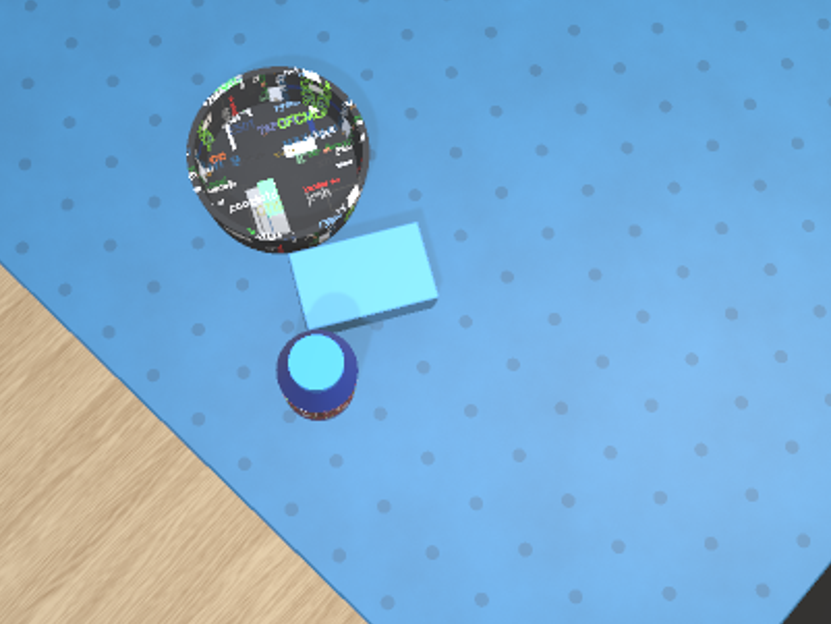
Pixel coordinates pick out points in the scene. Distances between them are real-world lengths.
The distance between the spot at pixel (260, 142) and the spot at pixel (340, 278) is 11.6 centimeters.
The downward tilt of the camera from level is 78 degrees.
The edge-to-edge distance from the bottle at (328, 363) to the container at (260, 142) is 6.2 centimeters.
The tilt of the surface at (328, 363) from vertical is 89 degrees.
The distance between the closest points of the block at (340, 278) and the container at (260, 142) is 0.5 centimeters.
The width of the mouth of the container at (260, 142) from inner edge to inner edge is 10.6 centimeters.
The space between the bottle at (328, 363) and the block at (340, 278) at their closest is 0.7 centimeters.
